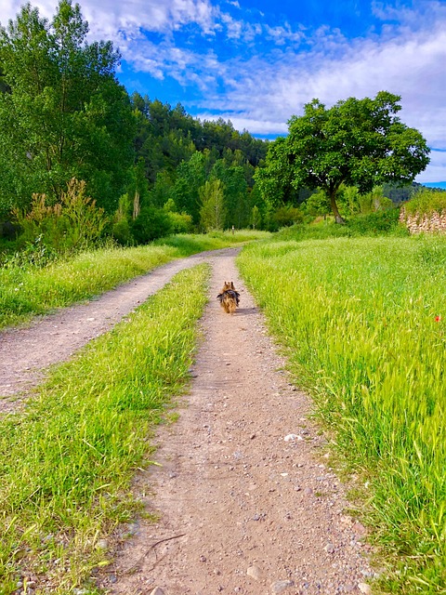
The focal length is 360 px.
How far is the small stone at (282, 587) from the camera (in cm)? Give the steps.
Opposite edges: (272, 592), (289, 580)
Physical span ≈ 10.1 cm
Span in the image = √((289 − 272)² + (592 − 580)²) = 21 px
Depth = focal length × physical span / span in the image = 360 × 10.1 / 21 = 173.1 cm
